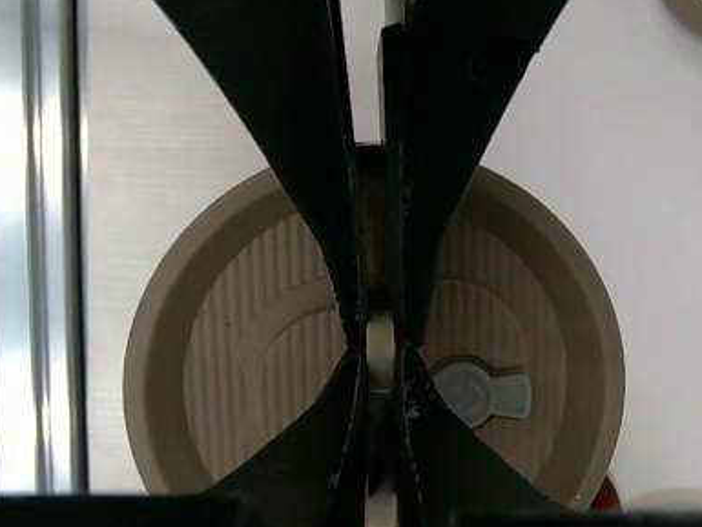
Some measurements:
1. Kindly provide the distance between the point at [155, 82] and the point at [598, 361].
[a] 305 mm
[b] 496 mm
[a] 305 mm
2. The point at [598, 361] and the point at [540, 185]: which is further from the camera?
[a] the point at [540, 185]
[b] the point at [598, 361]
[a] the point at [540, 185]
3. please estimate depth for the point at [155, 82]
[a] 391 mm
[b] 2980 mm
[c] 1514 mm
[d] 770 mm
[a] 391 mm
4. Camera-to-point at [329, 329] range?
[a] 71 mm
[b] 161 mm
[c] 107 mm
[b] 161 mm
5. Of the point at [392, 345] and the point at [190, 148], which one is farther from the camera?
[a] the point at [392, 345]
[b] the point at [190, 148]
[b] the point at [190, 148]
